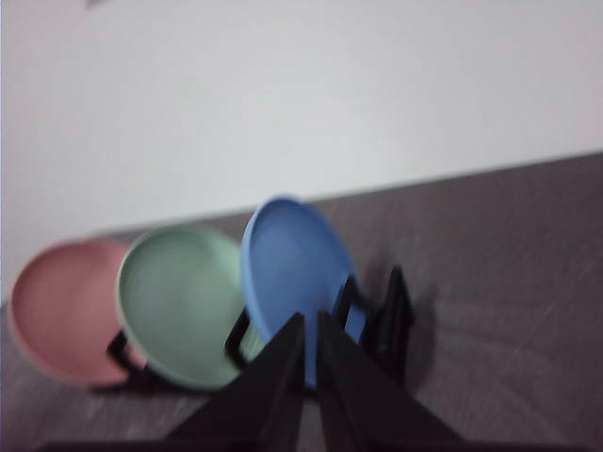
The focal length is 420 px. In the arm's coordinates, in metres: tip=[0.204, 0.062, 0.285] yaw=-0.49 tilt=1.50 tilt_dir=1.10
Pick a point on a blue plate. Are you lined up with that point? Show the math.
Blue plate: at (293, 268)
Where the gripper would land if lowered vertically: below the image
Gap right in the image ≈ -0.066 m
Gap up in the image ≈ 0.283 m
Image right, in the arm's axes = (cos(yaw), sin(yaw)) = (cos(-0.49), sin(-0.49)) = (0.882, -0.471)
Image up, in the arm's axes = (-sin(yaw), cos(yaw)) = (0.471, 0.882)
Move = gap right * image right + gap up * image up = -0.066 * (0.882, -0.471) + 0.283 * (0.471, 0.882) = (0.075, 0.281) m
New position = tip + move = (0.204, 0.062) + (0.075, 0.281) = (0.279, 0.343) m
Distance to move = sqrt(0.075^2 + 0.281^2) = 0.291 m
Lined up (within 0.02 m)? 0.291 >= 0.02, so no
